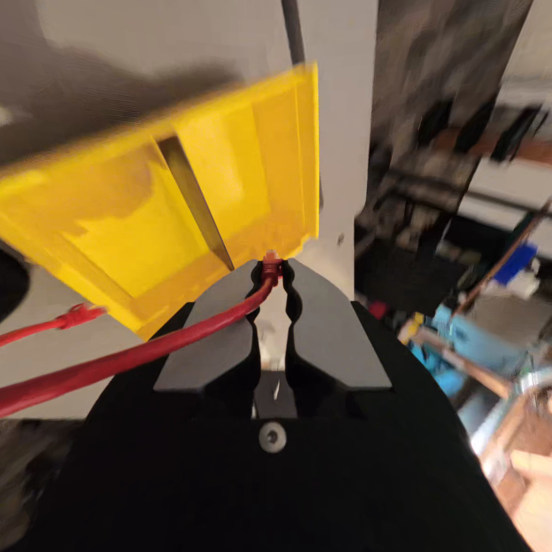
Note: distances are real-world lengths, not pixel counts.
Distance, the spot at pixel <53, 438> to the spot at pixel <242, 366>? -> 186.3 cm
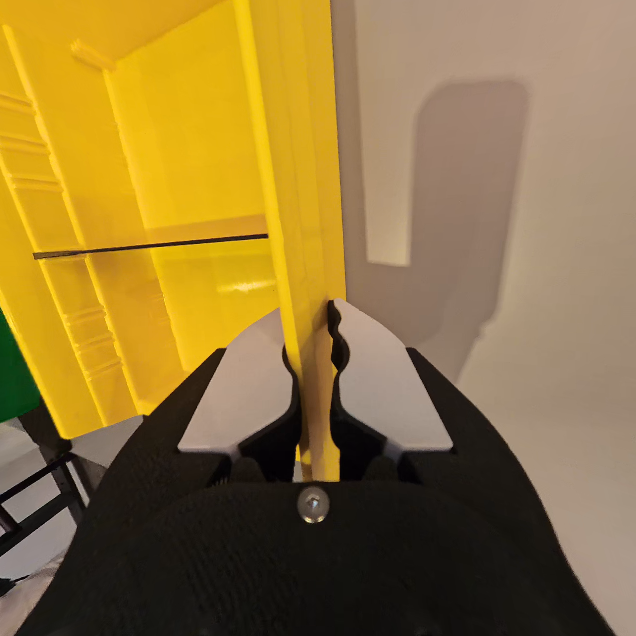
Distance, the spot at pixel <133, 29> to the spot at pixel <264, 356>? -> 22.5 cm
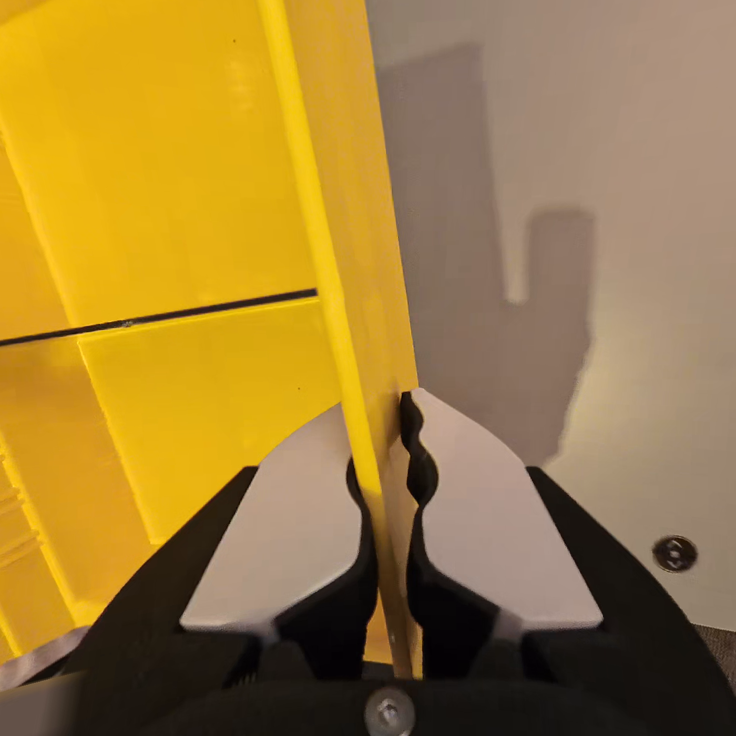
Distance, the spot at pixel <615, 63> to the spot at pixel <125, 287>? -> 37.2 cm
